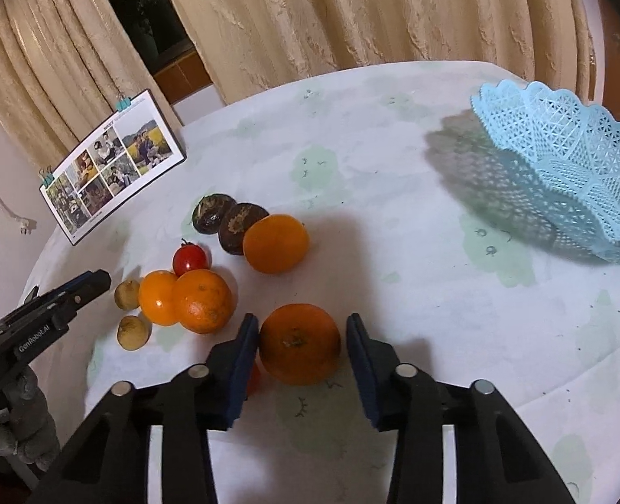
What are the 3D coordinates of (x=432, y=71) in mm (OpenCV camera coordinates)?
(207, -300, 333)

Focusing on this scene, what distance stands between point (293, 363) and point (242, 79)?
0.703 meters

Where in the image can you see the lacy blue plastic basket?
[562, 144]

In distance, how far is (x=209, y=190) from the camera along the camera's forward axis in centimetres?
27.9

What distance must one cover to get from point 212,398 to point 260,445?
6.8 centimetres

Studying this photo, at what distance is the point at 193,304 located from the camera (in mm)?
140

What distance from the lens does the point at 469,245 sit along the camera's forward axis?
141 mm

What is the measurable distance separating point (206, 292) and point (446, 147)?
0.744 feet

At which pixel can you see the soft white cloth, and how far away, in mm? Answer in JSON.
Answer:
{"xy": [389, 166], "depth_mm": 209}

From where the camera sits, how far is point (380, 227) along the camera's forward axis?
0.172 metres

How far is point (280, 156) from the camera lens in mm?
274

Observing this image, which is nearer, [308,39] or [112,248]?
[112,248]

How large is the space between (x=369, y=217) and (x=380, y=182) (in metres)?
0.040

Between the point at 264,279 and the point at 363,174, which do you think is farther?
the point at 363,174

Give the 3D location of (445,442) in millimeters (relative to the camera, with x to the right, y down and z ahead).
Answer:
(61, 84, 84)

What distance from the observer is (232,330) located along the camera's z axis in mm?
157

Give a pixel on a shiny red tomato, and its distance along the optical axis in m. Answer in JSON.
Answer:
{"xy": [190, 260], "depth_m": 0.181}

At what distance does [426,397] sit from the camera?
6.3 cm

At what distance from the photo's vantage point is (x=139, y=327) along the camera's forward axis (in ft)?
0.537

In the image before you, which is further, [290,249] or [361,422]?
[290,249]
